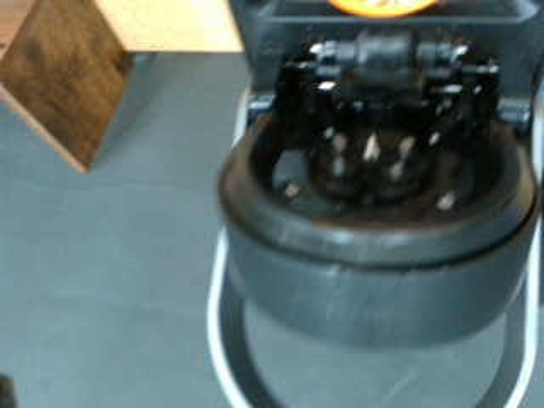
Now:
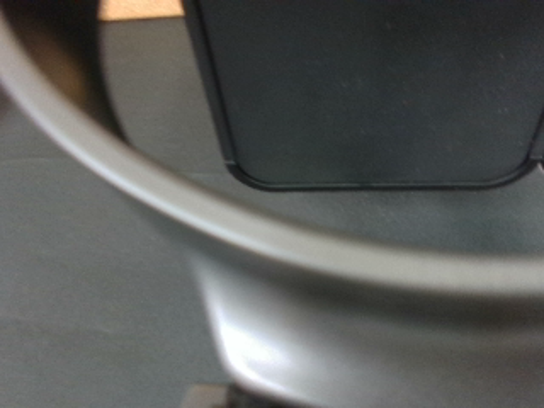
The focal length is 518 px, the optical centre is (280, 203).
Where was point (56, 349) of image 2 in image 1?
[181, 334]
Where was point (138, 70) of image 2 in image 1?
[230, 106]
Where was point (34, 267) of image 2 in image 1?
[164, 274]
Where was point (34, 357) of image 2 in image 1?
[168, 338]
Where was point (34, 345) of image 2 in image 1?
[167, 330]
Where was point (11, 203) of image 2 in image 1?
[144, 220]
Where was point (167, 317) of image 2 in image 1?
[249, 319]
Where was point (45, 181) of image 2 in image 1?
[166, 204]
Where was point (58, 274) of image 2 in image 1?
[179, 280]
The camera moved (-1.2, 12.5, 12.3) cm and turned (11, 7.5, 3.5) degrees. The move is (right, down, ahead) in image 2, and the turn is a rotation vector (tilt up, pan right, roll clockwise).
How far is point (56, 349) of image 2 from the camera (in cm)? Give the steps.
In image 1: (181, 334)
Lens distortion: small
Corrected for the turn = (181, 334) rotated by (-11, -7.5, -3.5) degrees = (111, 463)
Parallax in y = 463 - 349 = 114 px
Pixels from centre = 463 - 203 = 260 px
Depth = (focal length × move down - pixels from centre × move ahead) / parallax = (518 × 12.5 - 260 × 12.3) / 114 = (6475 - 3198) / 114 = 3277 / 114 = 28.7 cm
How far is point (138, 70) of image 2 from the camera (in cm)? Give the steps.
In image 1: (230, 106)
Lens distortion: small
Corrected for the turn = (230, 106) rotated by (-11, -7.5, -3.5) degrees = (159, 211)
Parallax in y = 211 - 70 = 141 px
Pixels from centre = 211 - 203 = 8 px
Depth = (focal length × move down - pixels from centre × move ahead) / parallax = (518 × 12.5 - 8 × 12.3) / 141 = (6475 - 98.4) / 141 = 6376.6 / 141 = 45.2 cm
